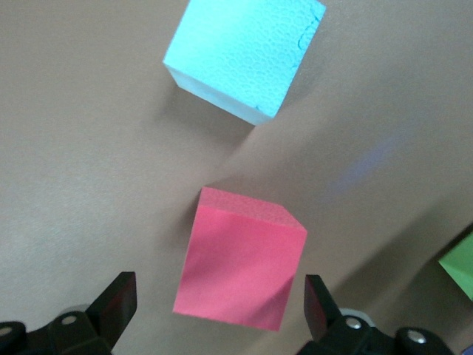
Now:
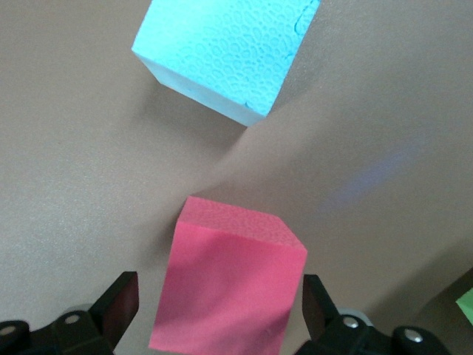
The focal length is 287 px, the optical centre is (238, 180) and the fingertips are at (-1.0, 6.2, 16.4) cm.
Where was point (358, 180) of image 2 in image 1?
[353, 173]
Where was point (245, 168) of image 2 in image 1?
[253, 163]
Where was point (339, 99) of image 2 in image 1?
[337, 101]
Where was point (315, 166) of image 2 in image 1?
[315, 160]
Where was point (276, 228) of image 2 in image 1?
[280, 213]
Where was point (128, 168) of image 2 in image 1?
[150, 162]
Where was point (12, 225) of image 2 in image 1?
[48, 211]
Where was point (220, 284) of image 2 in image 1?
[233, 259]
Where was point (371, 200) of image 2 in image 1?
[364, 191]
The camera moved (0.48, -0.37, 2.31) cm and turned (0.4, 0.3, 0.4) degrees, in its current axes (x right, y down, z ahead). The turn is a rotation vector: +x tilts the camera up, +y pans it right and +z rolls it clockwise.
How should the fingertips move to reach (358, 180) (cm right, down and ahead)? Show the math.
Same point in image 1: (353, 173)
Lens distortion: small
Without the rotation = (353, 173) rotated by (-0.4, -0.3, -0.4) degrees = (351, 174)
Shift in x = 351 - 358 = -7 px, too small to triangulate
Depth ≈ 18.4 cm
Right of the camera = (x - centre x) · depth / focal length = (358 - 238) · 18.4 / 287 = 7.7 cm
Down from the camera = (y - centre y) · depth / focal length = (180 - 180) · 18.4 / 287 = 0.0 cm
From the fingertips = (right, down, depth) - fingertips = (7.7, 0.0, 18.4) - (-1.0, 6.2, 16.4) = (8.7, -6.2, 2.0) cm
Is that point where the fingertips would close? no
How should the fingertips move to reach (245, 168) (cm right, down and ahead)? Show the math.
Same point in image 1: (253, 163)
Lens distortion: small
Without the rotation = (253, 163) rotated by (-0.4, -0.3, -0.4) degrees = (251, 165)
Shift in x = 251 - 245 = 6 px, too small to triangulate
Depth ≈ 17.7 cm
Right of the camera = (x - centre x) · depth / focal length = (245 - 238) · 17.7 / 287 = 0.4 cm
Down from the camera = (y - centre y) · depth / focal length = (168 - 180) · 17.7 / 287 = -0.7 cm
From the fingertips = (right, down, depth) - fingertips = (0.4, -0.7, 17.7) - (-1.0, 6.2, 16.4) = (1.4, -6.9, 1.3) cm
Is that point where the fingertips would close? no
